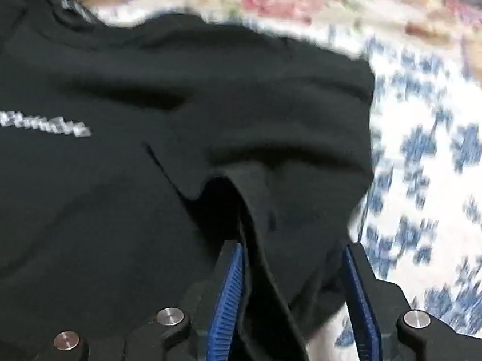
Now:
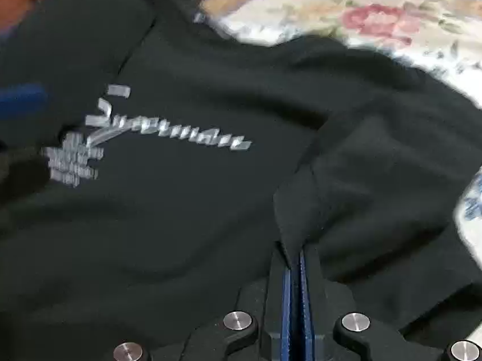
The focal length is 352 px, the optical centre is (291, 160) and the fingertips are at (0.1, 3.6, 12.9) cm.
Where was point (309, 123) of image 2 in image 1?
[162, 105]
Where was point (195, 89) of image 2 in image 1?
[53, 78]
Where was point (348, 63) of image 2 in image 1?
[204, 39]
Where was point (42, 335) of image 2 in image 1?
out of view
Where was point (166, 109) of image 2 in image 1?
[23, 100]
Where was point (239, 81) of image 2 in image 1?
[98, 67]
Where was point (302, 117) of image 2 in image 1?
[155, 99]
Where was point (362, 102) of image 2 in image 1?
[221, 79]
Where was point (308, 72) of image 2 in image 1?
[163, 52]
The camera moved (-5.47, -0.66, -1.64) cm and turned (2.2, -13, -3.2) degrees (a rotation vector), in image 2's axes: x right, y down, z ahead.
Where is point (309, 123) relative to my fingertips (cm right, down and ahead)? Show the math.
Match in image 1: (162, 105)
Lens distortion: too large to triangulate
Estimated depth ≈ 26.0 cm
Right of the camera = (x - centre x) * depth / focal length = (309 - 291) * 26.0 / 352 = 1.3 cm
Down from the camera = (y - centre y) * depth / focal length = (123 - 160) * 26.0 / 352 = -2.7 cm
From the fingertips = (right, down, depth) - fingertips = (1.3, -2.7, 26.0) - (0.1, 3.6, 12.9) = (1.2, -6.3, 13.1) cm
Between the fingers? no
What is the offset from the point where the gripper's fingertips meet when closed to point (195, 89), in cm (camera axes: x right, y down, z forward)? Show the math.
Match in image 1: (53, 78)
Lens distortion: too large to triangulate
Estimated depth ≈ 30.1 cm
Right of the camera ≈ -8.5 cm
Down from the camera ≈ -6.3 cm
From the fingertips = (right, down, depth) - fingertips = (-8.5, -6.3, 30.1) - (0.1, 3.6, 12.9) = (-8.6, -9.9, 17.2) cm
Between the fingers? no
